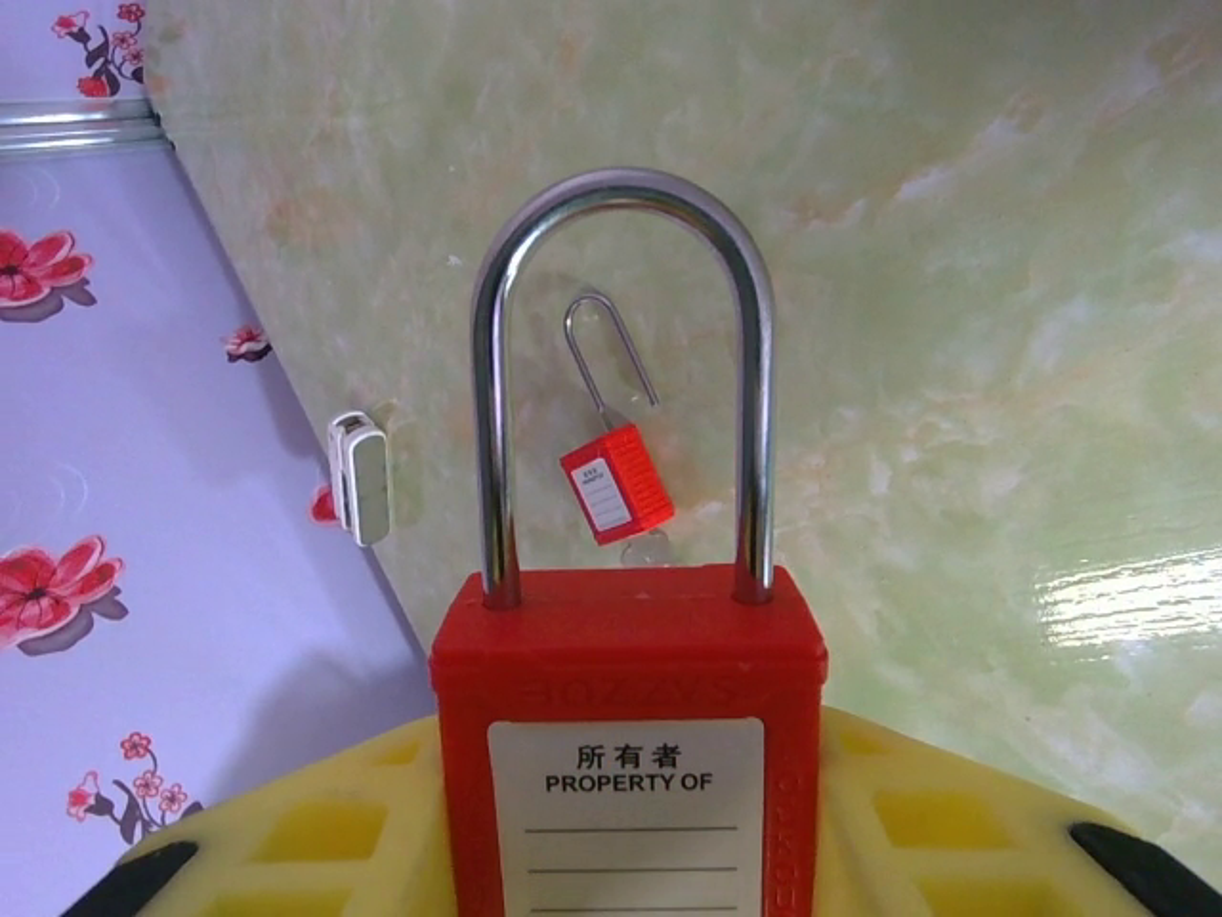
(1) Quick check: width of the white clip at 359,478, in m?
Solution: The white clip at 359,478 has a width of 0.042 metres.
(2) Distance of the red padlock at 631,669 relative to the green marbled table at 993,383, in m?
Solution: The distance from the green marbled table at 993,383 to the red padlock at 631,669 is 0.182 metres.
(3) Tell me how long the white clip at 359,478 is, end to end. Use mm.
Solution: Taking its longest dimension, the white clip at 359,478 measures about 103 millimetres.
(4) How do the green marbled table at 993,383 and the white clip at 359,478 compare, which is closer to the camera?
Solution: In the comparison between the green marbled table at 993,383 and the white clip at 359,478, the closer to the camera is the green marbled table.
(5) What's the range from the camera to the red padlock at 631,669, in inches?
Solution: The red padlock at 631,669 lies at roughly 2.8 inches from the camera.
